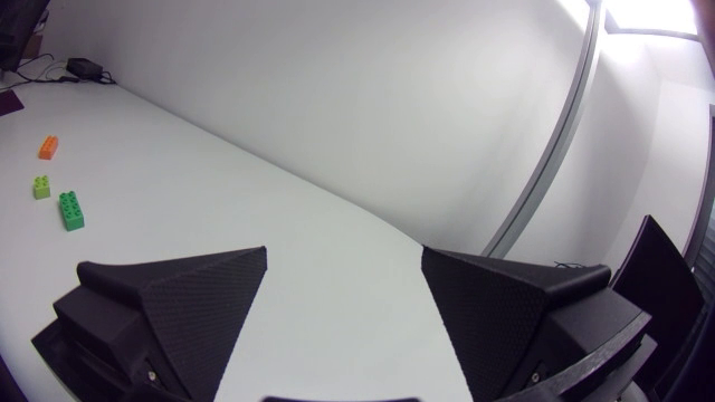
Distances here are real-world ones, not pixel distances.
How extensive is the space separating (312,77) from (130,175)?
0.562m

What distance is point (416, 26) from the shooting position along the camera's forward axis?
2.133 ft

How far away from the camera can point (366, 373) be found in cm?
26.4

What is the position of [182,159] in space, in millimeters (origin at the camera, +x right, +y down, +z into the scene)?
(-393, -68, 510)

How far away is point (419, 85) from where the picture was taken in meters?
0.716

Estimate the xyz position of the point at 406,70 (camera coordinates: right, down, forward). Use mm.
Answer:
(176, -355, 702)

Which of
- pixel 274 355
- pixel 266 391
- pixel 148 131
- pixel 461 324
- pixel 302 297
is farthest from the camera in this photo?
pixel 148 131

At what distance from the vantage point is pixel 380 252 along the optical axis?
59.9cm

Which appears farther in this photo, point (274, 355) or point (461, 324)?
point (274, 355)

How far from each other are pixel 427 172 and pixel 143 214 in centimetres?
77.6

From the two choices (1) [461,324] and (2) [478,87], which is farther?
(2) [478,87]

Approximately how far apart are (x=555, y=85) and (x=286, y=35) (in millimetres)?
1008

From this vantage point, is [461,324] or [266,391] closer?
[461,324]

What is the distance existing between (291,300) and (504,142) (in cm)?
83.9

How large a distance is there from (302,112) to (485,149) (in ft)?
2.040

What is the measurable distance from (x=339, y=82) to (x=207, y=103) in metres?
0.446

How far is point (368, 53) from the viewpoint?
0.683 m

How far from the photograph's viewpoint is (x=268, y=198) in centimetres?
57.3

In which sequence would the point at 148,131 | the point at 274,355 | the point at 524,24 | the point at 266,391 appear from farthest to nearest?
the point at 524,24 > the point at 148,131 > the point at 274,355 > the point at 266,391

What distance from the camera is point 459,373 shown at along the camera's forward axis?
312 millimetres

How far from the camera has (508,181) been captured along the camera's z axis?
0.821m

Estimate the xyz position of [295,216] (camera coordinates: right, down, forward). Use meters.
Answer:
(-0.118, 0.063, 0.561)

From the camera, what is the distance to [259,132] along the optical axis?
0.762 m
